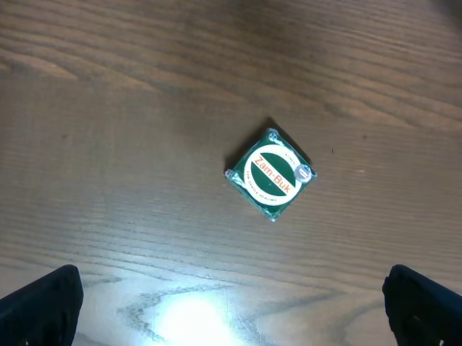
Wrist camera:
1. I need the approach-axis distance from the fingertips to the teal packet at x=272, y=173. (in inches) Return JSON.
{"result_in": 7.5}
2. Camera view: the teal packet at x=272, y=173 left or right of the gripper? Return JSON.
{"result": "right"}
